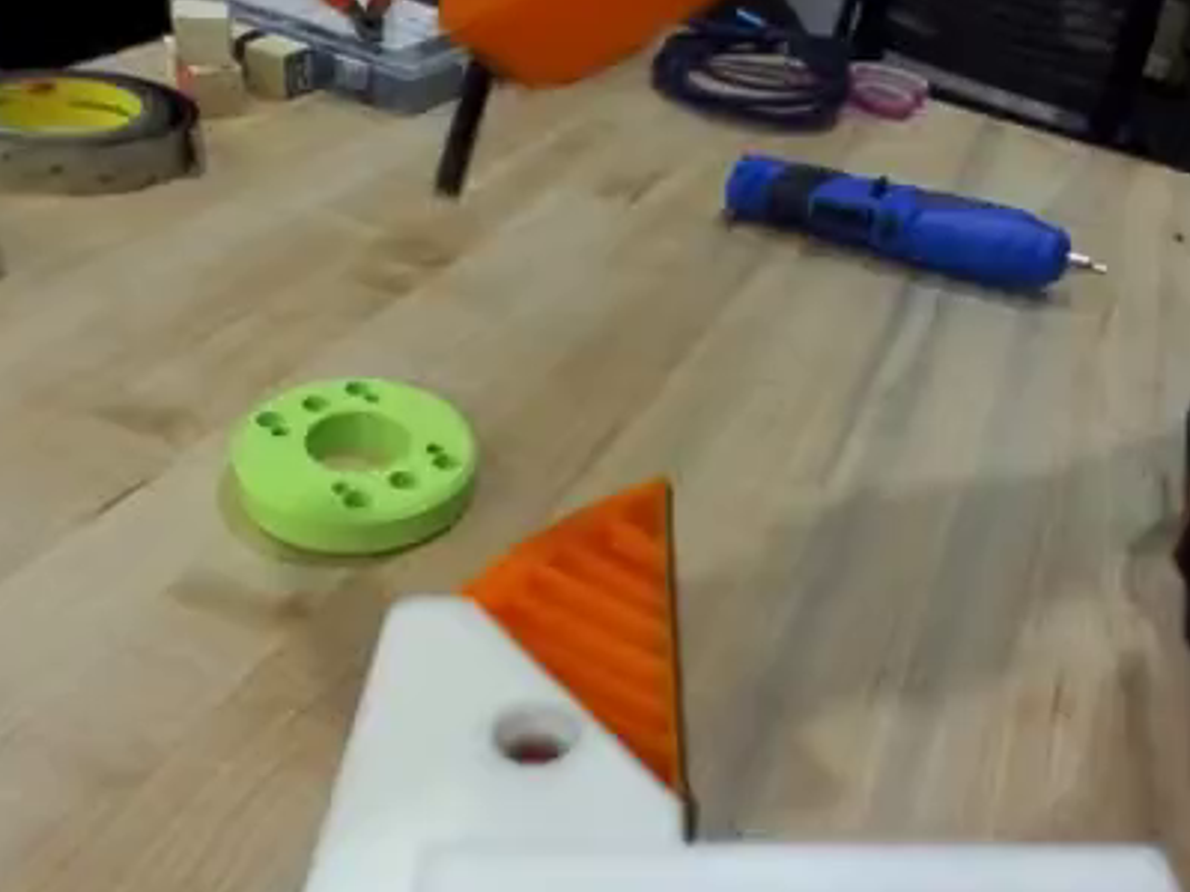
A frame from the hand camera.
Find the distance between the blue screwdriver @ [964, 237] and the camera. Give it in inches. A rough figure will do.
25 in.

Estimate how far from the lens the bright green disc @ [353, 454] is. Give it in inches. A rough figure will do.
17 in.

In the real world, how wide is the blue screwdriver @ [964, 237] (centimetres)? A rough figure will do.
4 cm.

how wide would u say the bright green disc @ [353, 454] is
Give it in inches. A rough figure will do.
3 in.

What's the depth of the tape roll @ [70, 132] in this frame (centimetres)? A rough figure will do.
55 cm.

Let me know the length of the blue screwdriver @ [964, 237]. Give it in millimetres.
205 mm.

